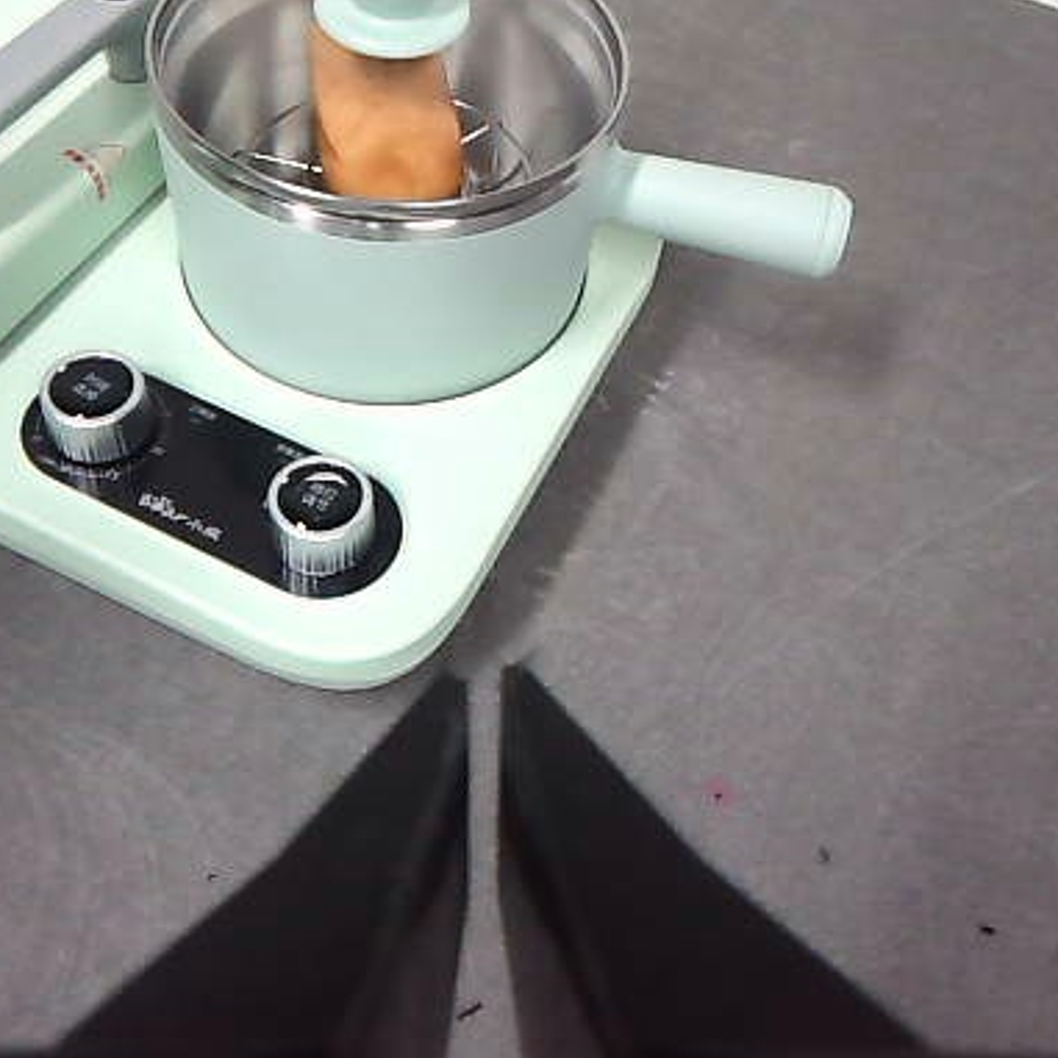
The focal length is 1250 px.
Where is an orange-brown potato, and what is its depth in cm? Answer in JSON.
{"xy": [384, 112], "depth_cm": 40.8}
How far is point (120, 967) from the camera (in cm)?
37.2
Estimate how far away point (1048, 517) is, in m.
0.497
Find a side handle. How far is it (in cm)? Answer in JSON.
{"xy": [101, 15], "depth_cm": 44.4}
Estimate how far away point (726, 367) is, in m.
0.534
